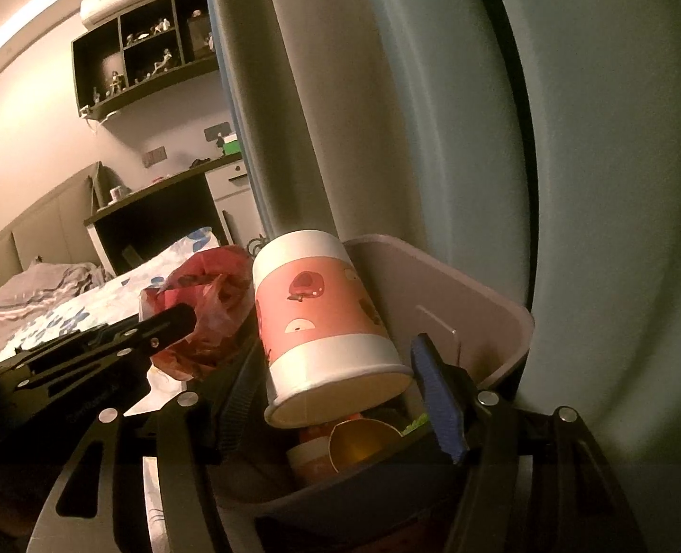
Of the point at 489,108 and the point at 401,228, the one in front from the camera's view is the point at 489,108.
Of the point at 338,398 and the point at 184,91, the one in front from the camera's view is the point at 338,398.
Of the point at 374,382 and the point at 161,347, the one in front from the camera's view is the point at 374,382.
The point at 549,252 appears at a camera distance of 112 millimetres.
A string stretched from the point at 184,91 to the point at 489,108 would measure 2041 millimetres.
